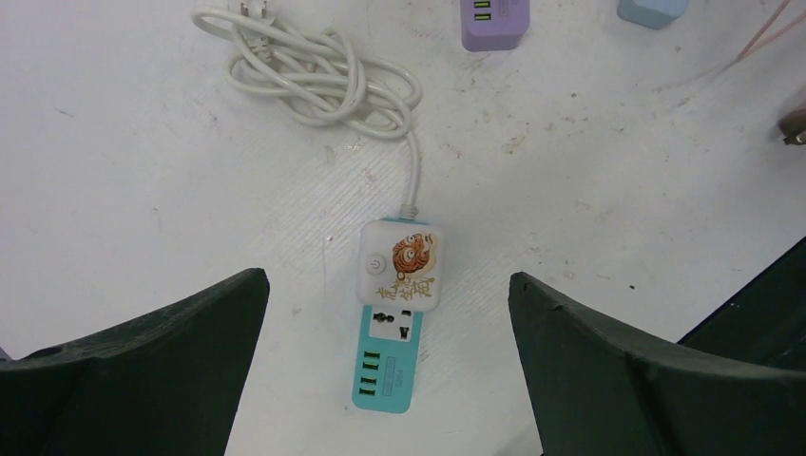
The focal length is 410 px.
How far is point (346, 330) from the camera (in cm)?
36.4
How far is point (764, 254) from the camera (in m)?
0.350
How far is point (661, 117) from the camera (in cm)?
34.5
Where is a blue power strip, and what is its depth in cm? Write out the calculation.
Location: (387, 356)
Edge pixels: (356, 356), (415, 364)
Size in pixels = sqrt((415 - 356)^2 + (364 - 356)^2) = 60 px
Actual size: about 4.8 cm
Depth = focal length * actual size / size in pixels = 410 * 4.8 / 60 = 32.8 cm
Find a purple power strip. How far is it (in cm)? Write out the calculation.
Location: (493, 38)
Edge pixels: (462, 25), (528, 25)
Size in pixels = 528 - 462 = 66 px
Actual size: about 5.1 cm
Depth = focal length * actual size / size in pixels = 410 * 5.1 / 66 = 31.7 cm
